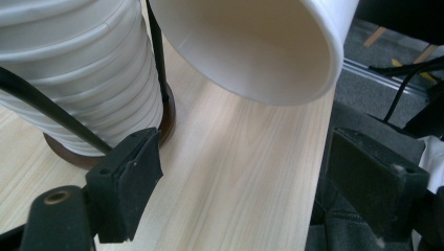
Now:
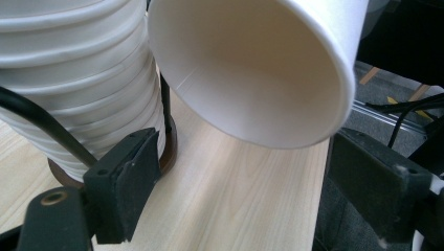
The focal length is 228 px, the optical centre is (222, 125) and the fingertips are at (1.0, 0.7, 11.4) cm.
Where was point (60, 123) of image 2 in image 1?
[45, 95]
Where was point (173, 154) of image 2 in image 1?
[172, 123]
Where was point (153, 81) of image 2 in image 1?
[144, 43]
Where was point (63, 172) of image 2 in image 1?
[60, 145]
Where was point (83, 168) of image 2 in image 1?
[79, 141]
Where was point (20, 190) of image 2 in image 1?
[19, 164]
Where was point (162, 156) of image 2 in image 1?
[161, 126]
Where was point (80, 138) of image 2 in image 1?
[69, 109]
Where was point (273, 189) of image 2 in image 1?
[274, 157]
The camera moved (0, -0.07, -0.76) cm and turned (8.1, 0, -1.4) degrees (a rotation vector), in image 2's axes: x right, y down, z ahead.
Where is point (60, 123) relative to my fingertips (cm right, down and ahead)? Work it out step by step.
Same point in image 1: (45, 95)
Lens distortion: small
With the camera's turn undone = (45, 95) rotated by (-8.1, 0, 1.4) degrees = (47, 123)
Disparity in x = 47 − 60 = -13 px
Pixels from centre = 47 − 222 = -175 px
Depth = (focal length × move right − pixels from centre × move ahead) ÷ disparity = (228 × 0 − (-175) × (-0.76)) ÷ (-13) = (0 − 133) ÷ (-13) = -133 ÷ (-13) = 10.2 cm
Right of the camera = (x − centre x) × depth ÷ focal length = (60 − 222) × 10.2 ÷ 228 = -7.2 cm
Down from the camera = (y − centre y) × depth ÷ focal length = (123 − 125) × 10.2 ÷ 228 = -0.1 cm
From the fingertips = (right, down, depth) − fingertips = (-7.2, -0.1, 10.2) − (1.0, 0.7, 11.4) = (-8.2, -0.8, -1.2) cm
Between the fingers? no
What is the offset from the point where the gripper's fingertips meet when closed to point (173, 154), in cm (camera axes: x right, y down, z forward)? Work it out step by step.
Same point in image 1: (172, 123)
Lens distortion: small
With the camera's turn undone = (172, 123) rotated by (-8.1, 0, 1.4) degrees = (171, 154)
Disparity in x = 171 − 173 = -2 px, too small to triangulate
Depth by eye ≈ 21.0 cm
Right of the camera = (x − centre x) × depth ÷ focal length = (173 − 222) × 21.0 ÷ 228 = -4.5 cm
Down from the camera = (y − centre y) × depth ÷ focal length = (154 − 125) × 21.0 ÷ 228 = 2.7 cm
From the fingertips = (right, down, depth) − fingertips = (-4.5, 2.7, 21.0) − (1.0, 0.7, 11.4) = (-5.5, 2.0, 9.6) cm
Between the fingers? no
